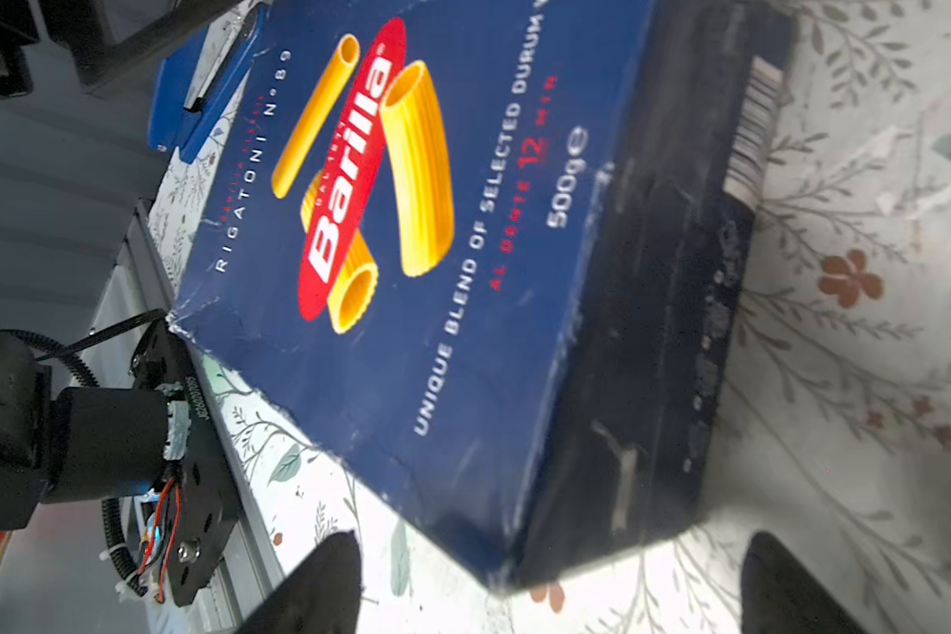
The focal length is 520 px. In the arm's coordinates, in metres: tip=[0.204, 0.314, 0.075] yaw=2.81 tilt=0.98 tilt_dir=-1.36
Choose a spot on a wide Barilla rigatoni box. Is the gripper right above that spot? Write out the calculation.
Wide Barilla rigatoni box: pixel (465, 272)
Where the gripper would land: (543, 561)
Error right in the image ~ -0.012 m
Error up in the image ~ 0.051 m
Image right, in the arm's axes = (cos(yaw), sin(yaw)) = (cos(2.81), sin(2.81)) = (-0.946, 0.326)
Image up, in the arm's axes = (-sin(yaw), cos(yaw)) = (-0.326, -0.946)
Move = error right * image right + error up * image up = -0.012 * (-0.946, 0.326) + 0.051 * (-0.326, -0.946) = (-0.005, -0.052) m
Target = tip + move = (0.204, 0.314) + (-0.005, -0.052) = (0.199, 0.262) m
Length of the move = sqrt((-0.005)**2 + (-0.052)**2) = 0.052 m
Lined up (within 0.02 m)? 0.052 >= 0.02, so no
